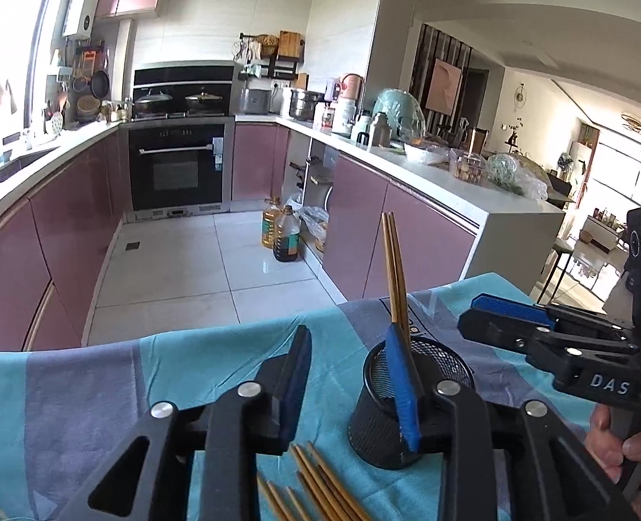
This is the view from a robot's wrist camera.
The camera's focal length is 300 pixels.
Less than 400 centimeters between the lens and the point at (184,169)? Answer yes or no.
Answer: yes
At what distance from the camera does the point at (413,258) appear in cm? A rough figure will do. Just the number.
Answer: 92
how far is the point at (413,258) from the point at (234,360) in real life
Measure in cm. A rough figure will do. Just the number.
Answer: 74
